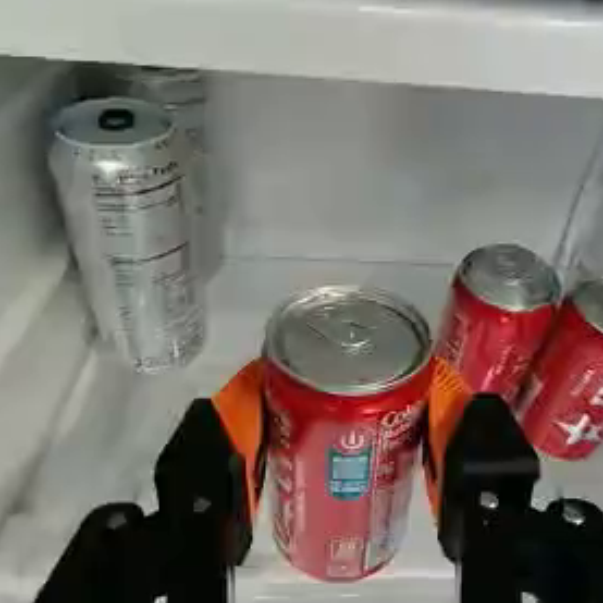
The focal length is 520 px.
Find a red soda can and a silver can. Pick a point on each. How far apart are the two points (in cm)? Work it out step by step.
Red soda can: at (351, 480), depth ≈ 14.1 cm
Silver can: at (136, 247), depth ≈ 26.6 cm
Offset across the image ≈ 13.1 cm
Depth offset = 26.6 - 14.1 = 12.5 cm
Straight-line distance = √(offset across the image² + depth offset²) = √(13.1² + 12.5²) = 18.1 cm
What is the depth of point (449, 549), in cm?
13.1
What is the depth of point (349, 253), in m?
0.452
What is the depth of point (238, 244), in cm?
43.7
